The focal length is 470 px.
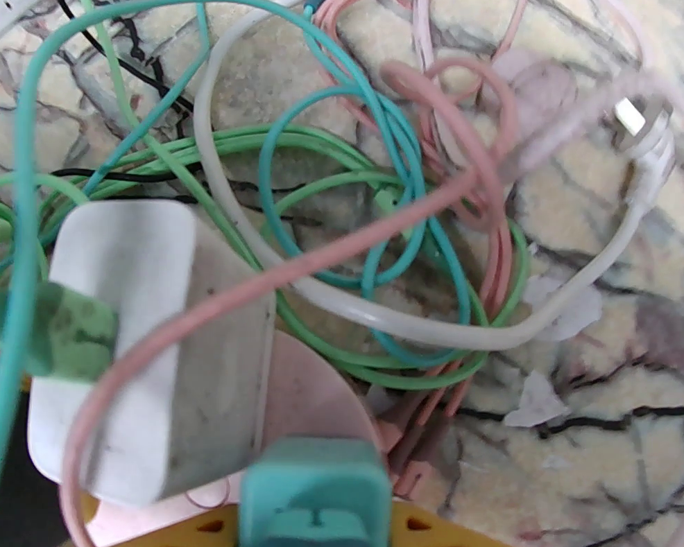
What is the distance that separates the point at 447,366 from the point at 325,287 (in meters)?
0.050

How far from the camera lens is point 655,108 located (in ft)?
0.481

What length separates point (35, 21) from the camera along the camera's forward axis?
0.634 ft

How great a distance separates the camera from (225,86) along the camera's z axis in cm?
17.8

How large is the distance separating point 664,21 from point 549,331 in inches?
8.25

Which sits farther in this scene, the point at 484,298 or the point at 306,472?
the point at 484,298

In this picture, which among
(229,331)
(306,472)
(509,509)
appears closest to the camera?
(306,472)

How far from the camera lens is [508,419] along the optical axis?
0.493 ft

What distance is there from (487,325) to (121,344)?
4.60 inches

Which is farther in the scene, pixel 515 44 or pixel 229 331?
pixel 515 44

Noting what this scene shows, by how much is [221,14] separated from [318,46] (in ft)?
0.173

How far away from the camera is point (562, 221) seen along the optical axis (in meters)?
0.164

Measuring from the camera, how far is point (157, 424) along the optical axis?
0.069 metres

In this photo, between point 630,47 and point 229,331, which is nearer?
point 229,331

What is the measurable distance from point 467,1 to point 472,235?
0.118m

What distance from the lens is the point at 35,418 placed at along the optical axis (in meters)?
0.071

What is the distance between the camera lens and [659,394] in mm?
150

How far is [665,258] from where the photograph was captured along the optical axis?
161mm

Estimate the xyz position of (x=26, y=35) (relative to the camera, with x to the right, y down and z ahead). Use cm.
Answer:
(-18.0, -13.7, 19.1)

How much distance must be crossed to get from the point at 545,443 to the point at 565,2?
20.9 centimetres

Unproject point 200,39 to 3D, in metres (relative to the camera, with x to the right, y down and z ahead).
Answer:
(-0.062, -0.105, 0.183)

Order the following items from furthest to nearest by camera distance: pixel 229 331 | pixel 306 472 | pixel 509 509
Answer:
1. pixel 509 509
2. pixel 229 331
3. pixel 306 472

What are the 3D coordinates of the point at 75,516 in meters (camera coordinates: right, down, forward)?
(-0.049, 0.046, 0.066)
